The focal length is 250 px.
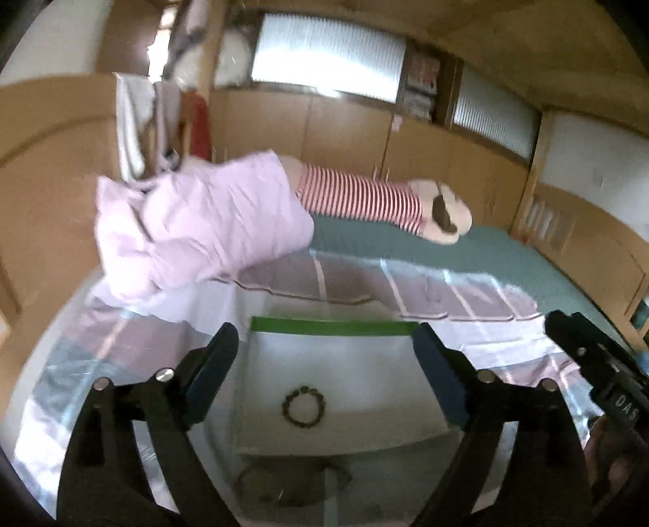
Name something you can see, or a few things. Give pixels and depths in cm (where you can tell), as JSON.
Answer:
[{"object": "clear zip bag", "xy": [337, 365]}, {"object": "striped soft toy", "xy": [365, 199], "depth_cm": 94.8}, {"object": "dark bead bracelet", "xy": [304, 408]}, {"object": "pink pillow", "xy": [203, 227], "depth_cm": 48.2}, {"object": "green bed", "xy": [527, 264], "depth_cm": 92.3}, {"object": "green strip", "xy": [333, 326], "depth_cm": 37.9}]

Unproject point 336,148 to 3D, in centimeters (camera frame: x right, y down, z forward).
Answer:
(5.3, -49.5, 106.5)

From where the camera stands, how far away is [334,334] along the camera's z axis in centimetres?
38.5

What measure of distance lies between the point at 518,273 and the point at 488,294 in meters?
0.378

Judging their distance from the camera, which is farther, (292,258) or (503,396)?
(292,258)

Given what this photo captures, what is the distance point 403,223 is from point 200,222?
2.474 feet

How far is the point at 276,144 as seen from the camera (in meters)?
1.028

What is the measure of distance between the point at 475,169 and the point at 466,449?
1469 millimetres

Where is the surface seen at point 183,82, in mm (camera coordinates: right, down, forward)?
(-629, -777, 772)

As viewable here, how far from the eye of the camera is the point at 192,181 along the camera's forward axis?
1.688ft

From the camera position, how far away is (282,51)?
0.855 metres

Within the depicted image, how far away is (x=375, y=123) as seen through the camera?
101.6 centimetres

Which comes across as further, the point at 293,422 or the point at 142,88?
the point at 142,88

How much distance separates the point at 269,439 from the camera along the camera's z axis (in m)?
0.248

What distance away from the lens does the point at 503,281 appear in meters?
0.723

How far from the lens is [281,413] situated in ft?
0.946

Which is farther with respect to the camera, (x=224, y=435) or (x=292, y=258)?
(x=292, y=258)

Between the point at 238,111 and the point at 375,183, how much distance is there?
69.3 cm
